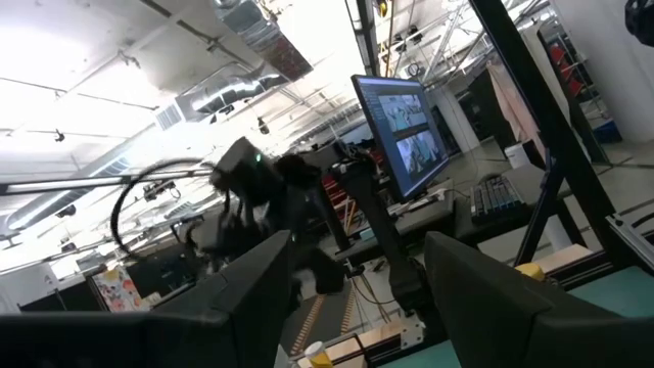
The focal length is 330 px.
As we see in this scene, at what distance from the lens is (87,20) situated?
2501 mm

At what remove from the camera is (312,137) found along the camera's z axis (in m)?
4.96

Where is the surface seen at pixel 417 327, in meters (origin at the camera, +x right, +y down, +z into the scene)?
(0.192, 0.309, 0.724)

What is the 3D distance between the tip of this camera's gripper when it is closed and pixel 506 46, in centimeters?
63.2

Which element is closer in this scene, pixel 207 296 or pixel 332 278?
pixel 207 296

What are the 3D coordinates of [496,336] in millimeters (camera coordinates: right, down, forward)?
(35, 31, 69)

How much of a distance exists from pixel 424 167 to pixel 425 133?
0.697 ft

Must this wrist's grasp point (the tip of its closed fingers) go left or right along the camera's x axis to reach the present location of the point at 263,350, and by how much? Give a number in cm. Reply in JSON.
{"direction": "left", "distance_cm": 2.6}

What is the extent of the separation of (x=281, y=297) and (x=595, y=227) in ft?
2.32

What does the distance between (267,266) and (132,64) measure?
370.2cm

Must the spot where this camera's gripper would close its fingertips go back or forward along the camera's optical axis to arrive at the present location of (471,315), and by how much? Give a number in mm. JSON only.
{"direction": "back", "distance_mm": 32}

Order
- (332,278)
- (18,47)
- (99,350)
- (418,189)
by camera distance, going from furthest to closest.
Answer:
(18,47)
(418,189)
(332,278)
(99,350)

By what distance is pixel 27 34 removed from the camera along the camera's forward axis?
2373 mm

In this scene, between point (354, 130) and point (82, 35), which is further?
point (354, 130)

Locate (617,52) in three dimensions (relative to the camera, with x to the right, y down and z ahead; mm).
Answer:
(2760, -1289, 3141)

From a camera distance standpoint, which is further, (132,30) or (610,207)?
(132,30)

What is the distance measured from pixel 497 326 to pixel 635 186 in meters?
3.40

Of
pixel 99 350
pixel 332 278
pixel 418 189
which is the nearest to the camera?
pixel 99 350

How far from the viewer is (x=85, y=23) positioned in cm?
250.9

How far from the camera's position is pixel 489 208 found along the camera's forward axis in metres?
1.00

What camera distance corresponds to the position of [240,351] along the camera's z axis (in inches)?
2.47

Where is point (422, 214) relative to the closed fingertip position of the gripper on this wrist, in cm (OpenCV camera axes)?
(31.8, 7.7, 106.4)

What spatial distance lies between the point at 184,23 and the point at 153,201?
111.00 inches

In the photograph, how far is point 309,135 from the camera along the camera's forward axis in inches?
194.99

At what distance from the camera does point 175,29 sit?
2.95 meters

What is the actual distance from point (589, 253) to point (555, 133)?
0.936 feet

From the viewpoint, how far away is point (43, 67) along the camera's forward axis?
2.69 m
